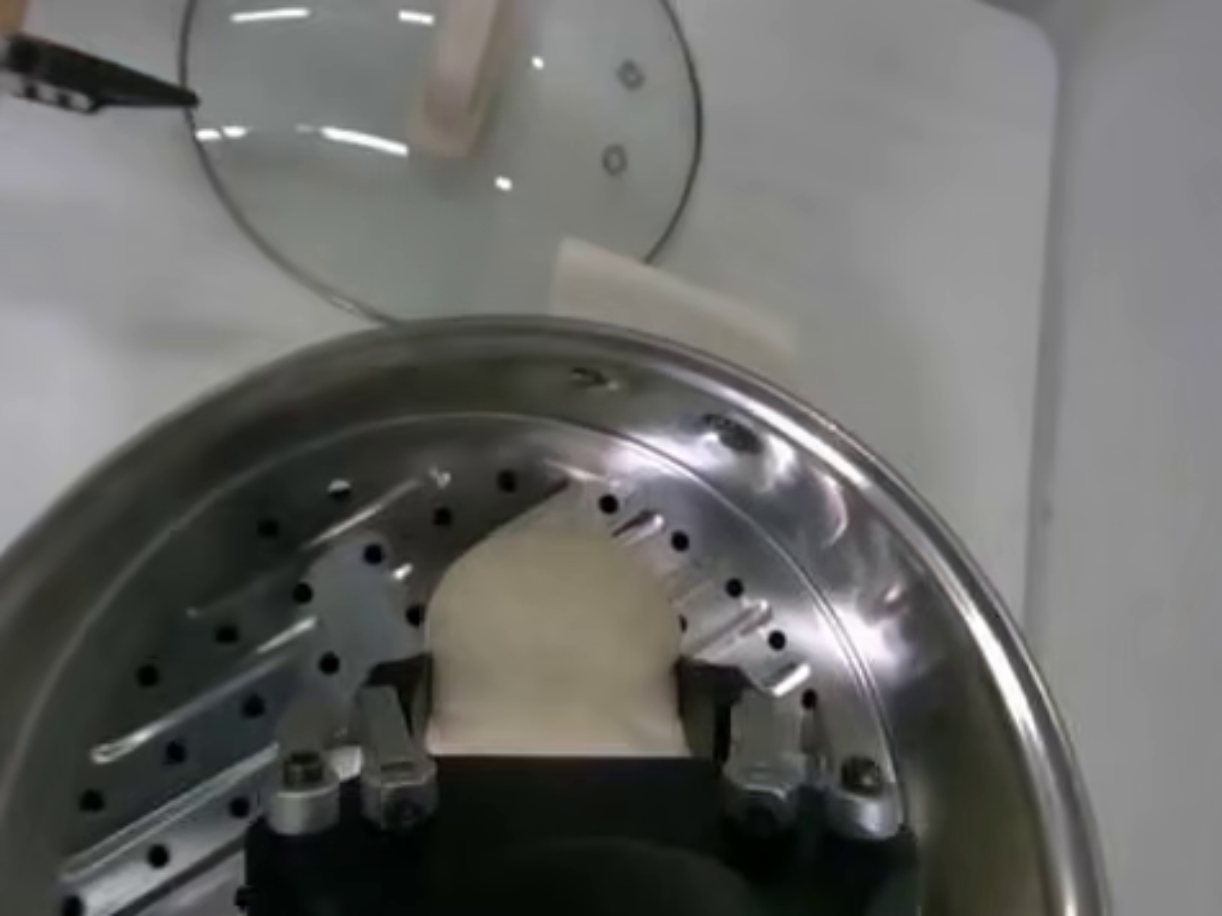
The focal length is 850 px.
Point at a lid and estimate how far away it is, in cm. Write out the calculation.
Location: (420, 232)
Opposite edges: (204, 159), (695, 159)
Span in pixels = 695 − 204 = 491 px
Actual span ≈ 26.2 cm
Depth = focal length × actual span / span in pixels = 850 × 26.2 / 491 = 45.4 cm
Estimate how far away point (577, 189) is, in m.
0.45
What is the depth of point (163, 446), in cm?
18.8
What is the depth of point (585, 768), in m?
0.16
